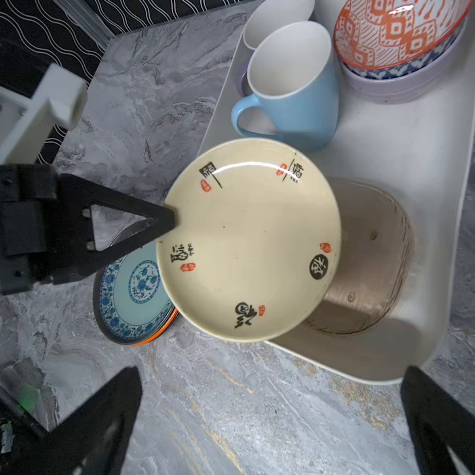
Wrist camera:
**Question:** If an object at the centre and the blue-patterned plate located at [134, 309] were listed from right to left, would the blue-patterned plate located at [134, 309] be listed after or before the centre object?
**Answer:** After

**Question:** If someone looks at this photo as it is, which side, left or right, should they search for the blue-patterned plate located at [134, 309]?
**Answer:** Left

